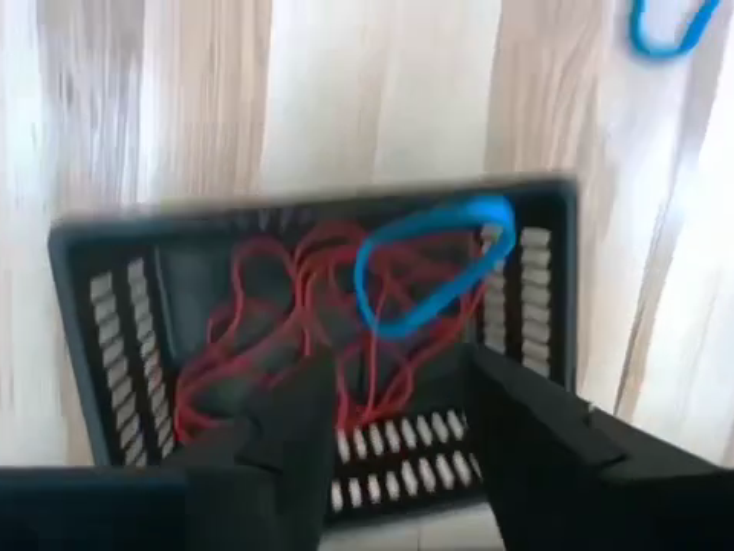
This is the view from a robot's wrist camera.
**The dark basket located at (x=81, y=331) and pixel (x=48, y=166): which one is nearer to the camera?**
the dark basket located at (x=81, y=331)

**Figure out whether pixel (x=262, y=450) or pixel (x=396, y=60) is nearer the camera.**
pixel (x=262, y=450)

**Pixel (x=600, y=135) or pixel (x=11, y=69), which one's closer?**
pixel (x=11, y=69)

**Compute the depth of pixel (x=451, y=381) in camera coordinates. Give it in centimetres. Round it. Say it as you would aloud.**
twenty-two centimetres

**how far away is pixel (x=606, y=403) from the camera in this shot
Give it in centimetres. Round it. Say it as you would aloud.**
twenty-four centimetres

